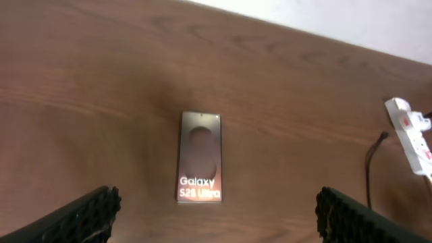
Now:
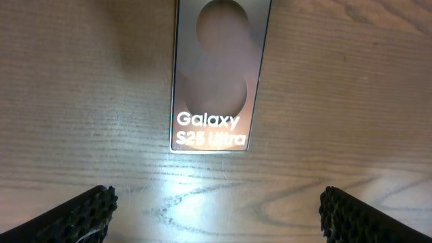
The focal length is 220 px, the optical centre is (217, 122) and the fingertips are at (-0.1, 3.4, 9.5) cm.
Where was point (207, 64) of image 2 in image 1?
[194, 153]
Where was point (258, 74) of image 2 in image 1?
[220, 158]
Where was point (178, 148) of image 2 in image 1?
[180, 199]
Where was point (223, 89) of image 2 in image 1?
[203, 165]
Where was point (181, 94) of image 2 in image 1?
[182, 167]
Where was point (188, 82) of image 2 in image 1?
[185, 161]
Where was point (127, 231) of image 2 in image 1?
out of view
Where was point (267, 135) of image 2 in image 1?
[233, 194]
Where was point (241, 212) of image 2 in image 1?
out of view
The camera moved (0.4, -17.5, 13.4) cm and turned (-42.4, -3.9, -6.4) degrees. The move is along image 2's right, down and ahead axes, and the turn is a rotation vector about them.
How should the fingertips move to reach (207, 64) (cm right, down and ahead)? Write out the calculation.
Match in image 1: (194, 153)
Lens distortion: small
Corrected for the turn = (194, 153) rotated by (42.4, 3.9, 6.4) degrees = (213, -31)
Shift in y = -31 − 64 = -95 px
Pixels from centre = -31 − 122 = -153 px
Depth = (focal length × move down − pixels from centre × move ahead) ÷ shift = (220 × (-17.5) − (-153) × 13.4) ÷ (-95) = (-3850 − (-2050.2)) ÷ (-95) = -1799.8 ÷ (-95) = 18.9 cm
Right of the camera = (x − centre x) × depth ÷ focal length = (207 − 217) × 18.9 ÷ 220 = -0.9 cm
Down from the camera = (y − centre y) × depth ÷ focal length = (64 − 122) × 18.9 ÷ 220 = -5.0 cm
From the fingertips = (right, down, depth) − fingertips = (-0.9, -5.0, 18.9) − (-0.1, 3.4, 9.5) = (-0.8, -8.4, 9.4) cm
If I closed now, would that point be between the fingertips? no
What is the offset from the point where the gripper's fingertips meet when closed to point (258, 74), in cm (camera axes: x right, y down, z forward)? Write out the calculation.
Match in image 1: (220, 158)
Lens distortion: small
Corrected for the turn = (220, 158) rotated by (42.4, 3.9, 6.4) degrees = (244, -20)
Shift in y = -20 − 74 = -94 px
Pixels from centre = -20 − 122 = -142 px
Depth = (focal length × move down − pixels from centre × move ahead) ÷ shift = (220 × (-17.5) − (-142) × 13.4) ÷ (-94) = (-3850 − (-1902.8)) ÷ (-94) = -1947.2 ÷ (-94) = 20.7 cm
Right of the camera = (x − centre x) × depth ÷ focal length = (258 − 217) × 20.7 ÷ 220 = 3.9 cm
Down from the camera = (y − centre y) × depth ÷ focal length = (74 − 122) × 20.7 ÷ 220 = -4.5 cm
From the fingertips = (right, down, depth) − fingertips = (3.9, -4.5, 20.7) − (-0.1, 3.4, 9.5) = (4.0, -7.9, 11.2) cm
If I closed now, would that point be between the fingertips? no
